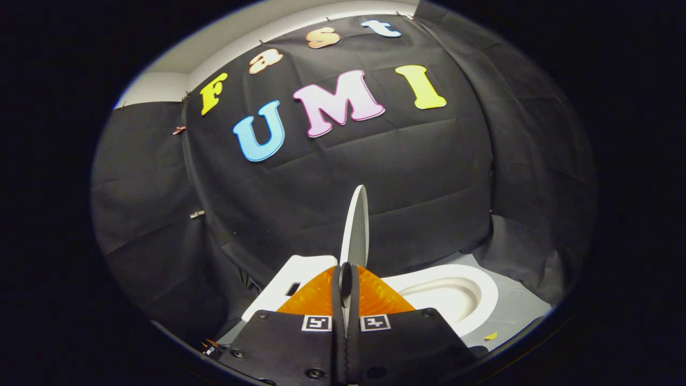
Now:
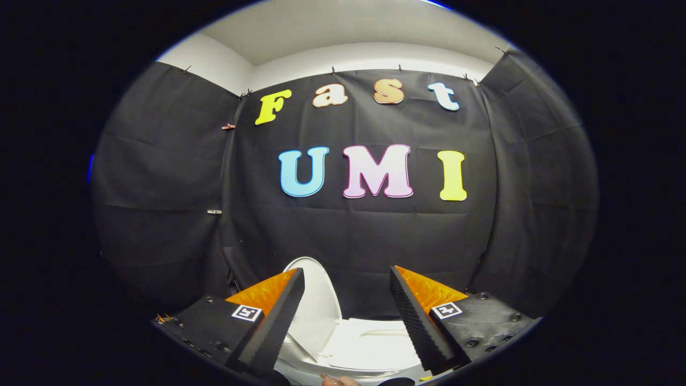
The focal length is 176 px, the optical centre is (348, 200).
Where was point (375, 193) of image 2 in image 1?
[342, 122]
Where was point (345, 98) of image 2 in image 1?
[280, 56]
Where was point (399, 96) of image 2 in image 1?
[334, 37]
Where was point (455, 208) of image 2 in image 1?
[439, 115]
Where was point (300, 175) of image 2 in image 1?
[259, 137]
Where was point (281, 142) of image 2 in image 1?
[230, 117]
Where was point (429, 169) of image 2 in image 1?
[392, 85]
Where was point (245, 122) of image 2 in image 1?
[192, 118]
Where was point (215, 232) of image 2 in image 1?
[207, 234]
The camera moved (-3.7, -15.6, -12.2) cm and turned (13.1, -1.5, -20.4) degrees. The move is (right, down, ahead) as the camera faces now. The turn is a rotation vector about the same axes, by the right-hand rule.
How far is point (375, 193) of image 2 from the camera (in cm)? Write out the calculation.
Same point in image 1: (342, 122)
Lens distortion: too large to triangulate
Depth ≈ 89.0 cm
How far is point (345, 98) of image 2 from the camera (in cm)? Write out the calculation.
Same point in image 1: (280, 56)
Lens distortion: too large to triangulate
Depth ≈ 102.7 cm
